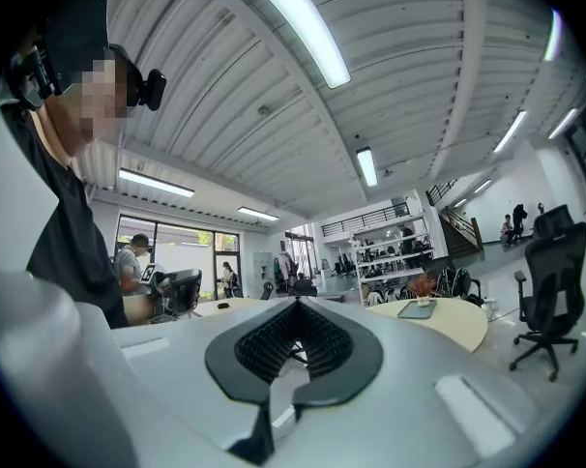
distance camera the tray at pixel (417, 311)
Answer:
roughly 2.6 ft
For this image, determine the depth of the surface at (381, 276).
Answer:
roughly 10.3 ft
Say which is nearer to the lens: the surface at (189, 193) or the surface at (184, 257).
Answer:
the surface at (189, 193)
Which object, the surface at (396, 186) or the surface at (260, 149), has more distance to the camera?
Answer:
the surface at (396, 186)
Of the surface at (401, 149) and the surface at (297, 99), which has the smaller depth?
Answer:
the surface at (297, 99)
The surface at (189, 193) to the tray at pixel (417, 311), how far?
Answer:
roughly 10.2 ft
